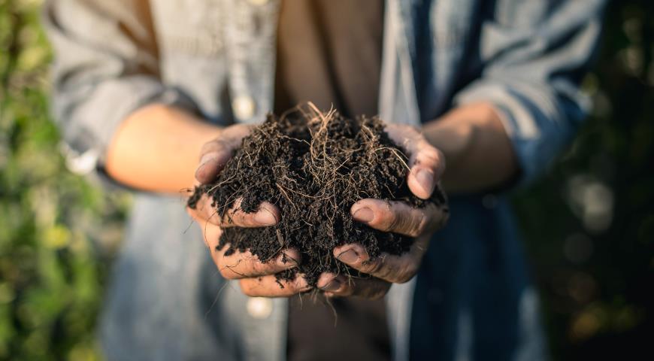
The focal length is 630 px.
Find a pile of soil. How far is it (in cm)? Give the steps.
Pixel: (314, 187)
Opposite edges: (188, 203), (438, 189)
Span in pixels = sqrt((438 - 188)^2 + (203 - 189)^2) = 250 px
True span ≈ 18.0 cm
Distance = focal length * true span / span in pixels = 630 * 18.0 / 250 = 45.4 cm
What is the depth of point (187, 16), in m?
0.585
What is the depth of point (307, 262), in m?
0.452
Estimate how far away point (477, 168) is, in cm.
60.0
